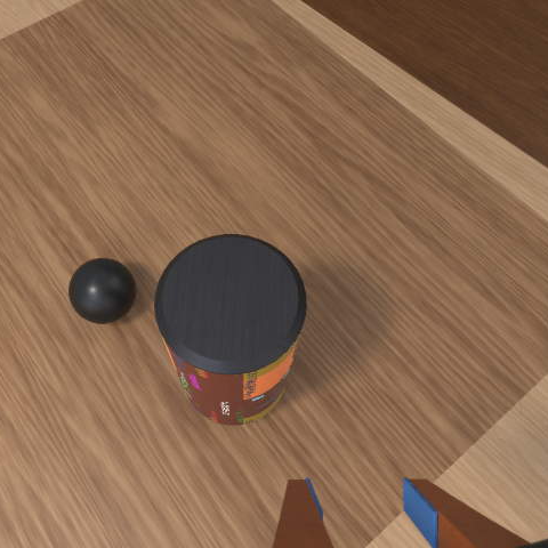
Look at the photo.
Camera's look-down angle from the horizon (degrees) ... 63 deg
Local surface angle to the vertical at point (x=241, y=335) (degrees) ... 90 deg
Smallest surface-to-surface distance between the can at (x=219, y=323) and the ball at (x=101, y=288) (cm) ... 4 centimeters
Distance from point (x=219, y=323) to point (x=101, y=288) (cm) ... 12 centimeters
